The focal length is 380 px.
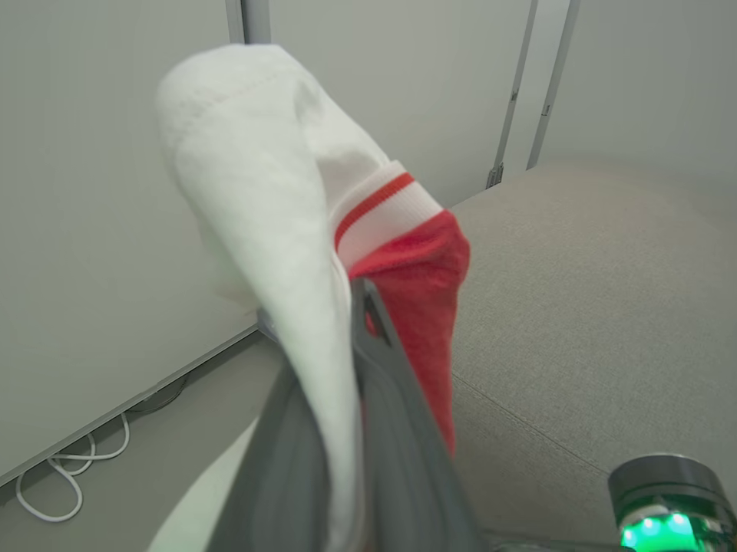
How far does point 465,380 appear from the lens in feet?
1.437

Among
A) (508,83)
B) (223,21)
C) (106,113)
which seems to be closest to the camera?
(106,113)

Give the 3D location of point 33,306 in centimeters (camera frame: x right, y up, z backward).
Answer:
(-47.6, -4.4, -50.1)

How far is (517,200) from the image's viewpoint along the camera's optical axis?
0.796m

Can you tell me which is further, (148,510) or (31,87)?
(148,510)

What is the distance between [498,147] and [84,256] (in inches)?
55.28

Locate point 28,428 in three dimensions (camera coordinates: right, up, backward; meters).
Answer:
(-0.542, -0.244, -0.559)

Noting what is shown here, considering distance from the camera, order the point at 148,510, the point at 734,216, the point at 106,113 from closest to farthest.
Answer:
the point at 106,113 < the point at 148,510 < the point at 734,216

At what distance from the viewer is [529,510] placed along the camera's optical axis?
396mm

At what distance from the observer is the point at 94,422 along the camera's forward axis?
0.647m

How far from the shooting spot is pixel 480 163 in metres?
1.410

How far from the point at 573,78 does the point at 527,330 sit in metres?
1.082

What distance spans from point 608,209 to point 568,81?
2.187ft

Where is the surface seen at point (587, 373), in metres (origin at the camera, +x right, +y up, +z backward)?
(0.243, -0.108, -0.420)

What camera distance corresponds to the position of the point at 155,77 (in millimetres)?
506

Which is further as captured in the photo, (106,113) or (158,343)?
(158,343)

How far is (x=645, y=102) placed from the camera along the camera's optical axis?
1.048m

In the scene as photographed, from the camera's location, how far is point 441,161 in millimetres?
1192

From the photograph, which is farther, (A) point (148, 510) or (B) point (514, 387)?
(A) point (148, 510)

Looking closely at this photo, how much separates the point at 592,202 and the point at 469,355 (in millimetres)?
542

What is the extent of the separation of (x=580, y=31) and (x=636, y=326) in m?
1.061

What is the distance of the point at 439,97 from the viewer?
1.036 m

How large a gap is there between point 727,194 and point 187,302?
1.331 m
